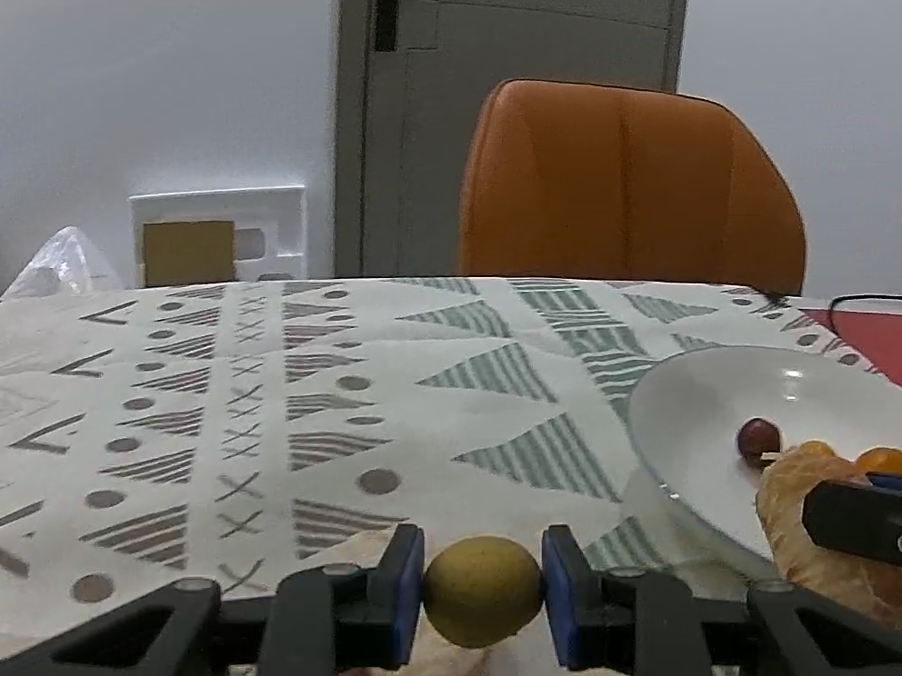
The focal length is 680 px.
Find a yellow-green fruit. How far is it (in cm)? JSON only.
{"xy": [485, 583], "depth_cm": 12.7}
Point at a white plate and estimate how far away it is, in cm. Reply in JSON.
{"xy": [692, 402], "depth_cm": 34.4}
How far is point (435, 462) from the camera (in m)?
0.314
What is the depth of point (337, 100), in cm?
151.4
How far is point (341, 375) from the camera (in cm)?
38.2
